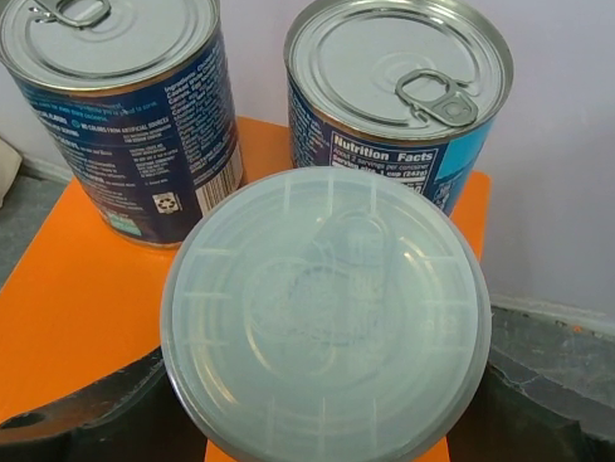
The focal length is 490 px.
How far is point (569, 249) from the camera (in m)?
0.526
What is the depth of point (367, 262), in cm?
10.0
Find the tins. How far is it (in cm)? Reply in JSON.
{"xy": [120, 88], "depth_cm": 17.0}
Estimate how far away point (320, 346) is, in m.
0.094
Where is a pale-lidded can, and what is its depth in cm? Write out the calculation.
Pixel: (327, 339)
Edge pixels: (202, 432), (446, 219)
Size in pixels = sqrt((446 - 202)^2 + (432 - 219)^2) = 324 px
True size: about 6.5 cm
Depth = focal length * true size / size in pixels = 490 * 6.5 / 324 = 9.8 cm
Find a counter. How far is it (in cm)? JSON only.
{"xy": [71, 314], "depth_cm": 24.4}
